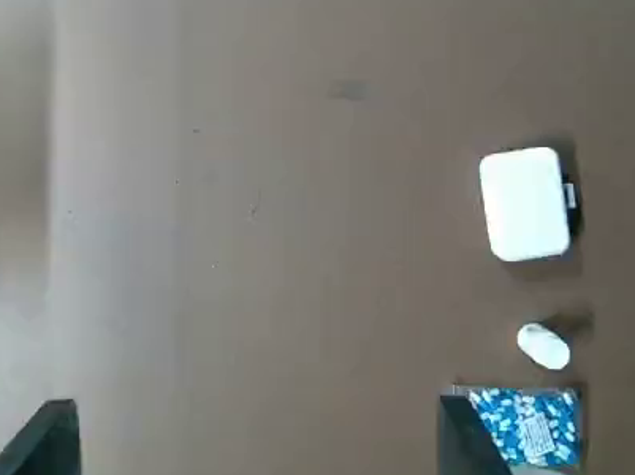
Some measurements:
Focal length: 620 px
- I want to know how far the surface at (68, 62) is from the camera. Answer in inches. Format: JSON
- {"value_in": 23.8}
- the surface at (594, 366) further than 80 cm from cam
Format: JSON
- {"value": false}
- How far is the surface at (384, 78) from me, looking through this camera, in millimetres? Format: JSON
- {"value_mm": 621}
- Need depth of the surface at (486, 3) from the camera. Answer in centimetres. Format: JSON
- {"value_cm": 61.6}
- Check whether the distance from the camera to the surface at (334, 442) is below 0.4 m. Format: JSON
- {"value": false}
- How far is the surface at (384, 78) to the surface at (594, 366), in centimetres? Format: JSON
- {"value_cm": 37.5}
